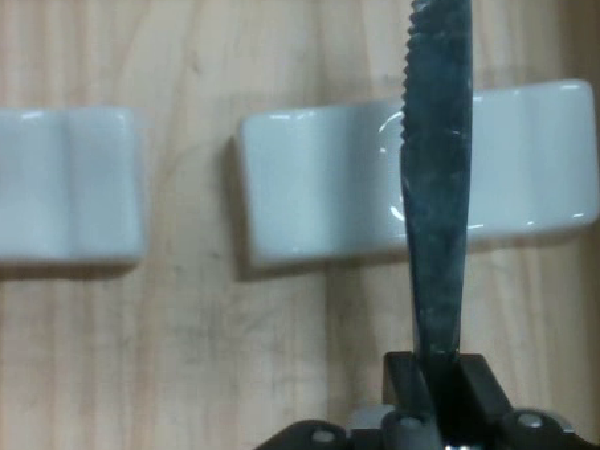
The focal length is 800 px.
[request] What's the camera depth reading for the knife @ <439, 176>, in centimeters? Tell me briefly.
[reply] 16.8 centimeters, roughly.
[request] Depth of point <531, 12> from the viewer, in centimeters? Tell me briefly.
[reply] 27.1 centimeters or so.
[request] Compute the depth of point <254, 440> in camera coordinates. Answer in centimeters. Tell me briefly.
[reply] About 24.1 centimeters from the camera.
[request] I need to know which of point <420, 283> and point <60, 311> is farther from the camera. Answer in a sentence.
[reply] Point <60, 311> sits farther back.
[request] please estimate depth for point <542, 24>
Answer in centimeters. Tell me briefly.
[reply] About 27.0 centimeters from the camera.
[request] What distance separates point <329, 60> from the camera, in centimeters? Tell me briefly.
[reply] 26.3 centimeters from the camera.
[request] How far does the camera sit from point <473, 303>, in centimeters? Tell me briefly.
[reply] Somewhere near 25.2 centimeters.
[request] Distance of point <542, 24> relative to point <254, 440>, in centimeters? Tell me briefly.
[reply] 16.5 centimeters
